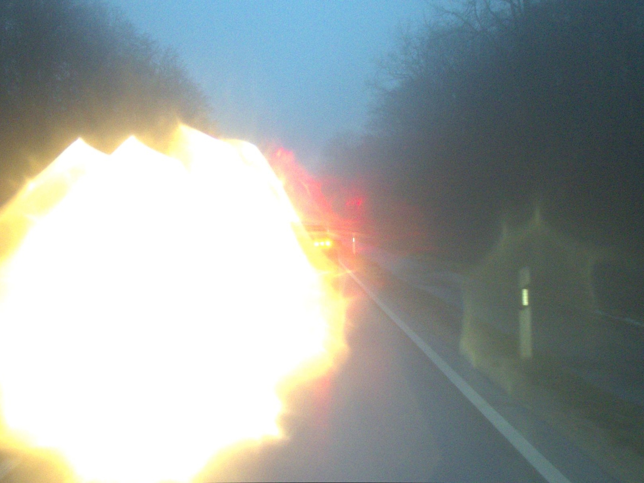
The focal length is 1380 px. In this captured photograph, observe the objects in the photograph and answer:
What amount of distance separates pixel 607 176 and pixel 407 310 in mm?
22537

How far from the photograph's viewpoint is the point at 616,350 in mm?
15141

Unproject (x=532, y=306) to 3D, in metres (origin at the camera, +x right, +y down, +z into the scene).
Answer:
(2.34, 0.71, 15.35)

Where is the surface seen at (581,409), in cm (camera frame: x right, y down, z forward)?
(212, 136, 1128)

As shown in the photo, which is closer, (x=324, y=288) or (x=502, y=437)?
(x=502, y=437)

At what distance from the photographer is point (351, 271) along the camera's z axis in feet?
82.4

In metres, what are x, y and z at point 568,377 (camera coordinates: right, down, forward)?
(2.38, 1.30, 13.32)

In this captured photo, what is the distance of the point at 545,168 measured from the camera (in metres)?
55.0

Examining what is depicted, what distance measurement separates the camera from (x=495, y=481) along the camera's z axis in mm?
8338

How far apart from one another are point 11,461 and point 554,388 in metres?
6.21

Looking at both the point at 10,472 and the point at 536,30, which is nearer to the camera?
the point at 10,472

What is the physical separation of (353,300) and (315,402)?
6.39ft

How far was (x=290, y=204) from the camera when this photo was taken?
2490 centimetres

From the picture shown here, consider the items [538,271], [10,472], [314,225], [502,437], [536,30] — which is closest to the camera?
[10,472]

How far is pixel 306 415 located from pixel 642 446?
52.0 feet

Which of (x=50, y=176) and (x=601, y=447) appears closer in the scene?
(x=601, y=447)

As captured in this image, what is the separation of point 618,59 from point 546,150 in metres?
19.3

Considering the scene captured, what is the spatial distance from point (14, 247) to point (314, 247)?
32403 mm

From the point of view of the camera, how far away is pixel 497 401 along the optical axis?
11488mm

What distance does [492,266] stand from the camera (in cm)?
1543

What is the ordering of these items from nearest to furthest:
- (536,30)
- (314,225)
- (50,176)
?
(314,225), (536,30), (50,176)

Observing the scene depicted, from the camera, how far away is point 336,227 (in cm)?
2518

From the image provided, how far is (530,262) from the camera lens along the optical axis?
1536cm
